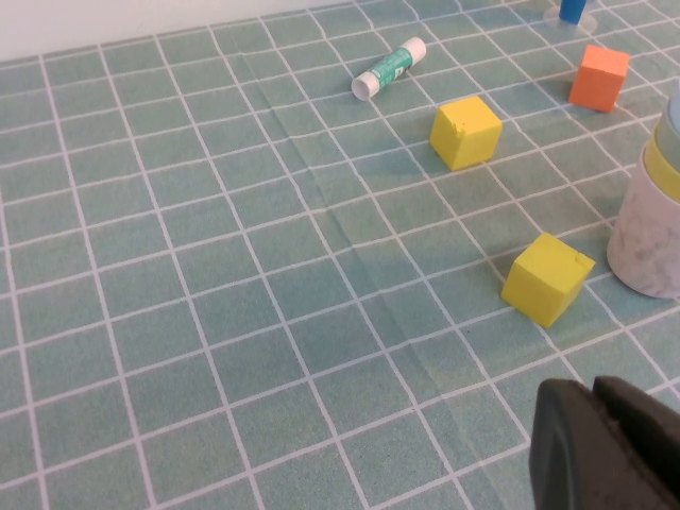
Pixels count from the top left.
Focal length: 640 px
[INFO] sensor-to-surface at <196, 430> distance (metres): 0.340
[INFO] direct distance the pale pinkish cup @ <650, 250>–the surface at <548, 23> (metres): 0.325
[INFO] est. distance the surface at <482, 73> to the surface at <15, 35> (metres): 0.388
